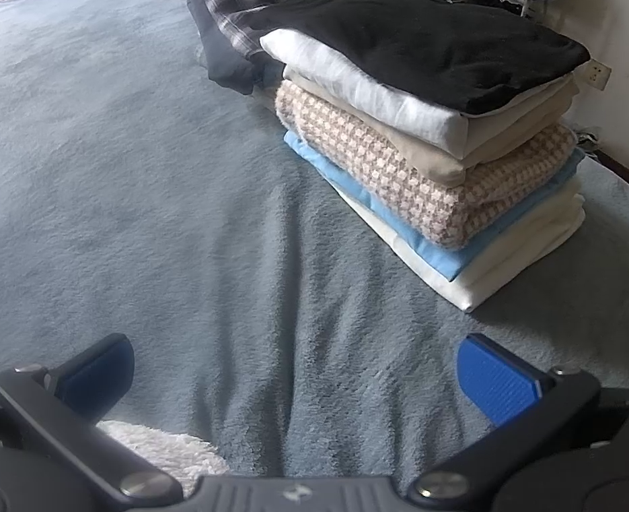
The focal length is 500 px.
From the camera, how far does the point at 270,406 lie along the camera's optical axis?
366 millimetres

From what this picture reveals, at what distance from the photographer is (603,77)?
4.557 feet

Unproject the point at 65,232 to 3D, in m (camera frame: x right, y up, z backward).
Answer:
(-0.265, 0.022, -0.494)

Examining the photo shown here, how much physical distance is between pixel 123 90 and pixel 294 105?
0.34 m

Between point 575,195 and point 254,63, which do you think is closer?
point 575,195

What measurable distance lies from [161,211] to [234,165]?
10.3cm

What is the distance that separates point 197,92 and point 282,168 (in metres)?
0.22

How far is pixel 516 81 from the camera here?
14.38 inches

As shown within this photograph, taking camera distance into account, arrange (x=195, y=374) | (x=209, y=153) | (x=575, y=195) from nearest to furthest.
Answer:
(x=195, y=374), (x=575, y=195), (x=209, y=153)

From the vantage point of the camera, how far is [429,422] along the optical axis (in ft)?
1.14

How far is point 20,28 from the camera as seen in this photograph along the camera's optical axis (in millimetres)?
831

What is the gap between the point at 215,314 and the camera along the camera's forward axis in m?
0.43

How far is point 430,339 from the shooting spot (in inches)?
15.71

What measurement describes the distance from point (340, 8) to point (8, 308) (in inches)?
17.36

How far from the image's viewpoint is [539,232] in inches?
18.19

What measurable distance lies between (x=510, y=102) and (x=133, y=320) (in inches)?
14.39

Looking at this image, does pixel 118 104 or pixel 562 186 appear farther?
pixel 118 104

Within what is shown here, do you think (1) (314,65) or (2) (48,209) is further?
(2) (48,209)

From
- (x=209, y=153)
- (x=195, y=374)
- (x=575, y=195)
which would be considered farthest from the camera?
(x=209, y=153)

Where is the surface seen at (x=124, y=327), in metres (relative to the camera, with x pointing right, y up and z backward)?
(-0.167, -0.064, -0.422)

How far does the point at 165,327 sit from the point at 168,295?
0.04 meters

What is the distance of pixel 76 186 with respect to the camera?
1.776ft

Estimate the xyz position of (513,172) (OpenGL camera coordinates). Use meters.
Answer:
(0.170, 0.069, -0.407)
